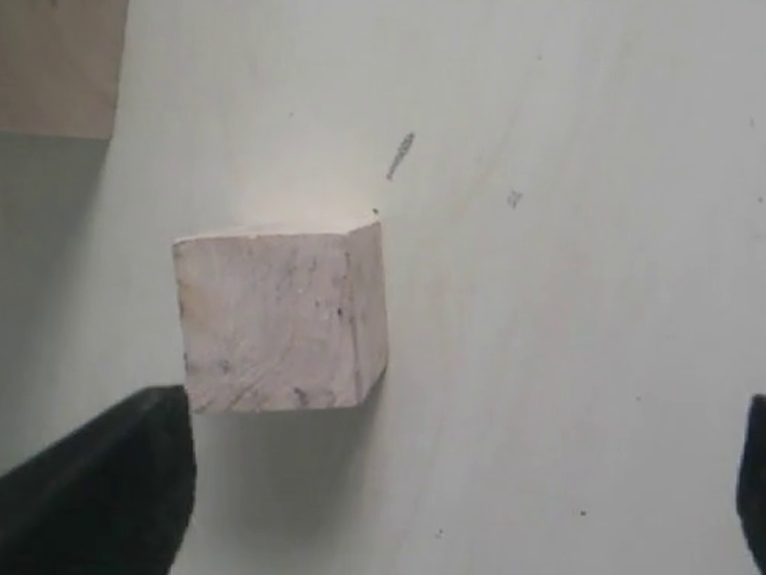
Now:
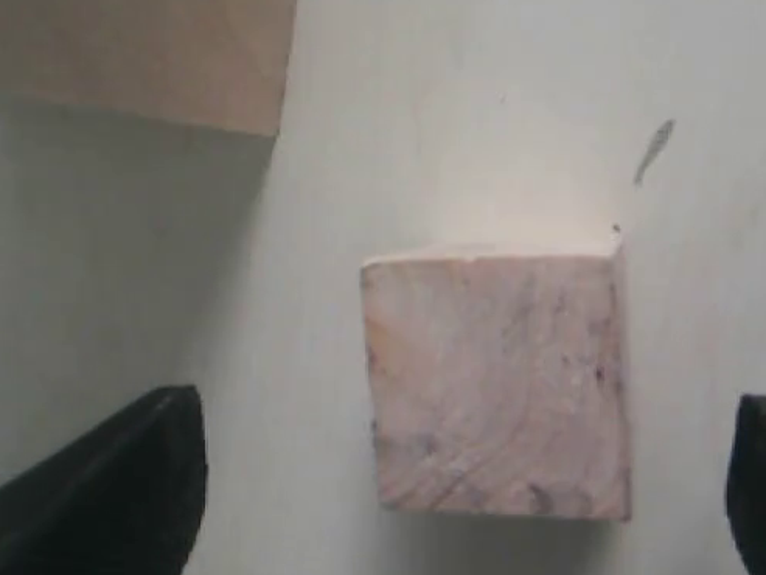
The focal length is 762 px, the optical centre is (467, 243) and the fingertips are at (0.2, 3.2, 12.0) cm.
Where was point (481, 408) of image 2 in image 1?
[261, 339]
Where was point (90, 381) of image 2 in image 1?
out of view
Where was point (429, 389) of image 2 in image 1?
[225, 328]
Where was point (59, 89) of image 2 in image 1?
out of view
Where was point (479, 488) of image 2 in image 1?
[260, 393]
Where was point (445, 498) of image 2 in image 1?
[237, 402]
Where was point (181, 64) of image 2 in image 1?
[32, 88]
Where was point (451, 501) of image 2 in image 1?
[241, 403]
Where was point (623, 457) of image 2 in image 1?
[356, 364]
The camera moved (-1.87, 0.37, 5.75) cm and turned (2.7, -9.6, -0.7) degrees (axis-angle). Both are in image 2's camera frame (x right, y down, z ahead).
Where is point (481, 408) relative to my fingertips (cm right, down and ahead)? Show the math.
Match in image 1: (261, 339)
Lens distortion: small
With the camera's turn undone = (261, 339) rotated by (-2.7, 9.6, 0.7) degrees = (391, 371)
Shift in x = 391 - 481 = -90 px
Pixels from centre = 391 - 467 = -76 px
Depth = (focal length * move right - pixels from centre * move ahead) / shift = (762 * (-1.87) - (-76) * 5.75) / (-90) = (-1424.94 - (-437)) / (-90) = -987.94 / (-90) = 11.0 cm
Right of the camera = (x - centre x) * depth / focal length = (481 - 467) * 11.0 / 762 = 0.2 cm
Down from the camera = (y - centre y) * depth / focal length = (408 - 243) * 11.0 / 762 = 2.4 cm
Offset = (right, down, depth) - fingertips = (0.2, 2.4, 11.0) - (0.2, 3.2, 12.0) = (0.0, -0.8, -1.0) cm
Is that point where the fingertips would close? maybe
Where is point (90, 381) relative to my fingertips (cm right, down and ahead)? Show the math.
Match in image 1: out of view, so can't triangulate
Depth by eye: about 17.7 cm
Right of the camera: about -8.6 cm
Down from the camera: about 3.2 cm
Offset = (right, down, depth) - fingertips = (-8.6, 3.2, 17.7) - (0.2, 3.2, 12.0) = (-8.8, 0.0, 5.7) cm
Is that point where the fingertips would close? no
